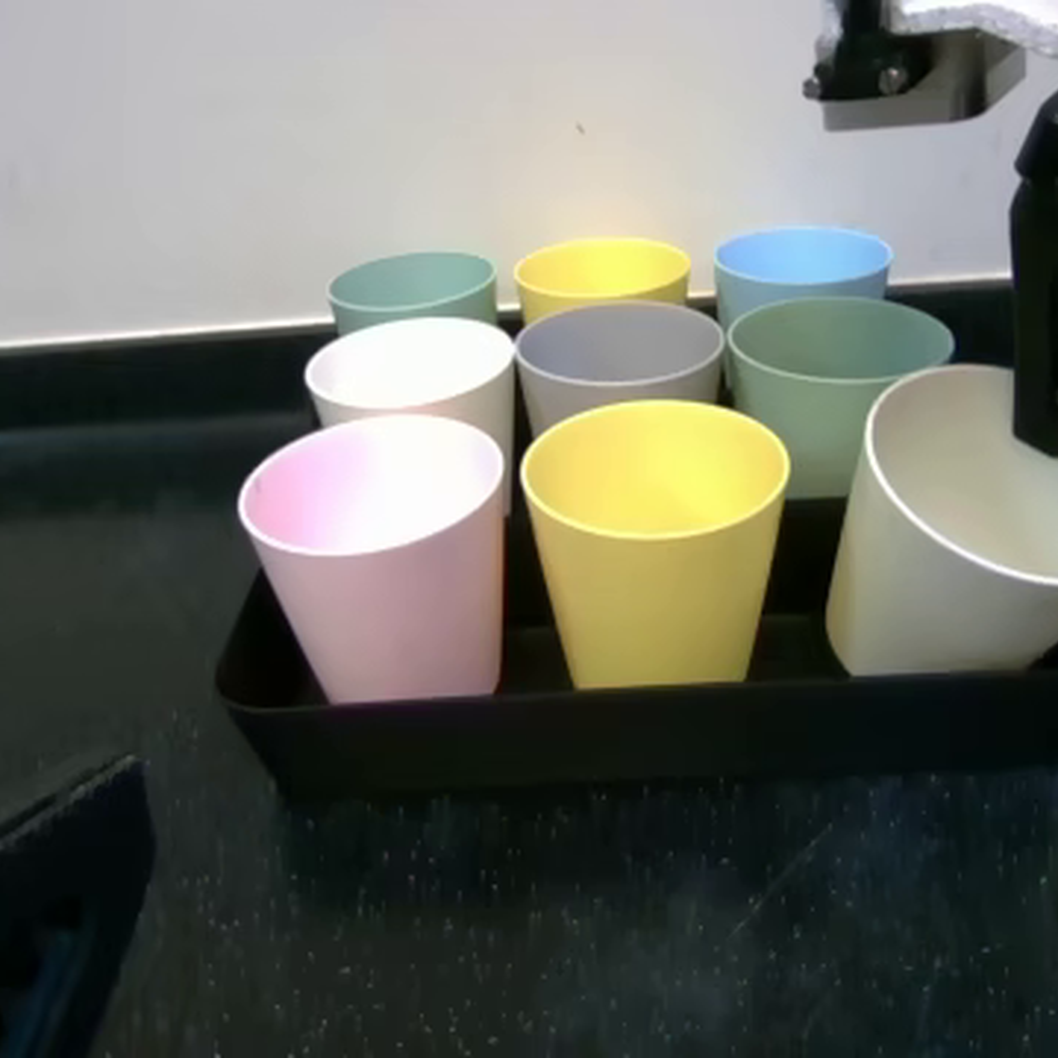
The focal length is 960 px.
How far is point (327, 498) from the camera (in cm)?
29.6
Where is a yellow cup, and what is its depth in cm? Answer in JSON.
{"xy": [653, 474], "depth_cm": 29.8}
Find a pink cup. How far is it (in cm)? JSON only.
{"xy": [374, 498], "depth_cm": 30.5}
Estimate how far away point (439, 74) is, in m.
0.43
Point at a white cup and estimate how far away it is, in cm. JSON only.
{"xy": [412, 365], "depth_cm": 36.3}
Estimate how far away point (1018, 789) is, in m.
0.28
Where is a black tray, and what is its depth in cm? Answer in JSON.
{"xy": [812, 721], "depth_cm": 26.7}
